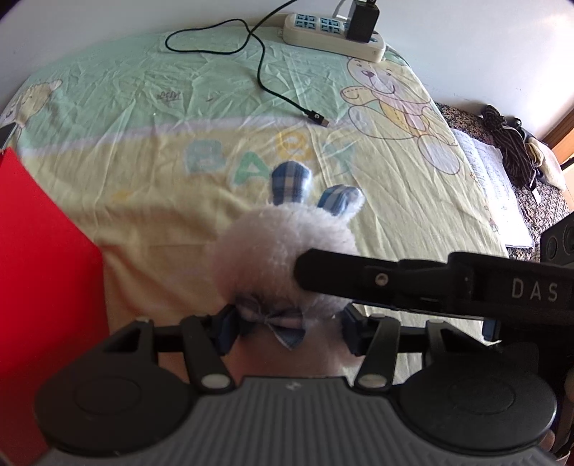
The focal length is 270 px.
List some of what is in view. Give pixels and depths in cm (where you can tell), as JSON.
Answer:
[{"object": "red box", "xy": [46, 272]}, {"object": "white power strip", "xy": [333, 36], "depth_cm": 32.6}, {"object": "white plush rabbit", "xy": [283, 251], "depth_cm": 9.9}, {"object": "black cable", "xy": [261, 84]}]

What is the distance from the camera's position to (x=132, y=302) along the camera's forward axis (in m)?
0.17

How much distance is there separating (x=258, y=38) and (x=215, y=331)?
1.406 ft

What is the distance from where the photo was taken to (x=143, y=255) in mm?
181

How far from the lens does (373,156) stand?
0.874 feet

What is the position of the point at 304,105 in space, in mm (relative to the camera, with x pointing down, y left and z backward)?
(-153, -10, -282)

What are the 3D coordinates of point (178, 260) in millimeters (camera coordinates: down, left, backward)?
(17, 87, -185)

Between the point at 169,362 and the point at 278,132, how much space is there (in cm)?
22.7

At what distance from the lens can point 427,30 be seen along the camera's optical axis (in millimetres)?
388

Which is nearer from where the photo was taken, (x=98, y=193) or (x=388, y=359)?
(x=388, y=359)

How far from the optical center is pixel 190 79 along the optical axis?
273 mm

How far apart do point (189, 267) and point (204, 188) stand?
0.07 m

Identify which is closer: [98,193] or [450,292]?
[450,292]

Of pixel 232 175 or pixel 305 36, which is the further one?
pixel 305 36

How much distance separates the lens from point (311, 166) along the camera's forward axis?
0.802 ft

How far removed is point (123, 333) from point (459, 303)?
112mm

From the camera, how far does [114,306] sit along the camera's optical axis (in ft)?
0.53

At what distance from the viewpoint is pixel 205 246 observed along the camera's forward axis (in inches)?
7.63
